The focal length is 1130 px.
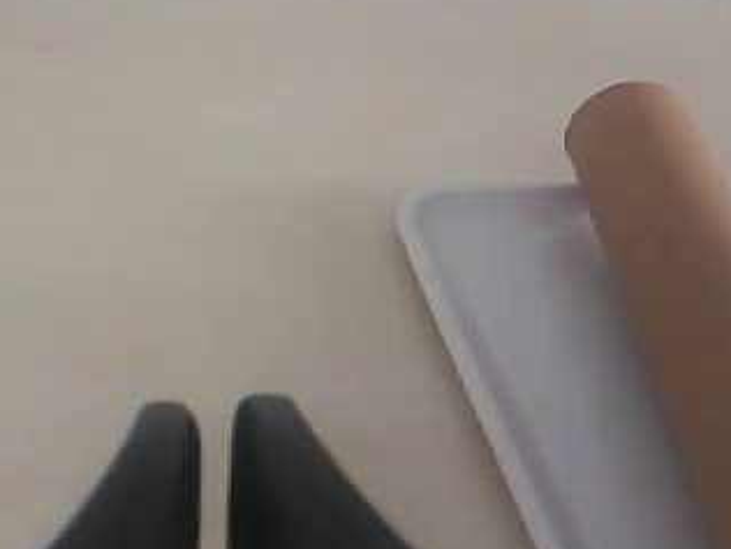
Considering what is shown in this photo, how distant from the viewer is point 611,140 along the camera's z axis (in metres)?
0.465

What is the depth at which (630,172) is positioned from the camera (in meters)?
0.445

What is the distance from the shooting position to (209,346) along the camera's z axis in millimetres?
399

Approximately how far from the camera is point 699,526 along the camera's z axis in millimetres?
368

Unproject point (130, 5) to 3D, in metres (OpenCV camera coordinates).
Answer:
(-0.130, -0.150, 0.620)

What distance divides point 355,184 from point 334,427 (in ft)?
0.499

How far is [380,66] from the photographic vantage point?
1.962 feet

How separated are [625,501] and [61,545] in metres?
0.309

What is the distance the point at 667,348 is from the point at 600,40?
1.037ft

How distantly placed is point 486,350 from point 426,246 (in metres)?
0.061

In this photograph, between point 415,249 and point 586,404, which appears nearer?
point 586,404

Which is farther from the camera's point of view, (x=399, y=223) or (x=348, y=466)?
(x=399, y=223)

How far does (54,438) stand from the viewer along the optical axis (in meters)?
0.352

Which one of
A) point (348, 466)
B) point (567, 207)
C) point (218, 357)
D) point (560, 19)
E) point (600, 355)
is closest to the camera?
point (348, 466)

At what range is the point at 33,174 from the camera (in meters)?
0.470

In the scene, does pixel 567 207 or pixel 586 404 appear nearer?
pixel 586 404

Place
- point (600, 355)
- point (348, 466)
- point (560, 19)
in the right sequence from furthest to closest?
point (560, 19)
point (600, 355)
point (348, 466)

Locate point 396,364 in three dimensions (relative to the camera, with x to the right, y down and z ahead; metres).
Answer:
(0.011, 0.032, 0.407)

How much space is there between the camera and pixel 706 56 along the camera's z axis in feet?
2.156

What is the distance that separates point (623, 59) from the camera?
64.4 cm

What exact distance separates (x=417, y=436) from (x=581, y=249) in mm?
141

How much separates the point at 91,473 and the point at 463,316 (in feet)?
0.515

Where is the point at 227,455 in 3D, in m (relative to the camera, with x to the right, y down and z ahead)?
(-0.014, 0.019, 0.118)
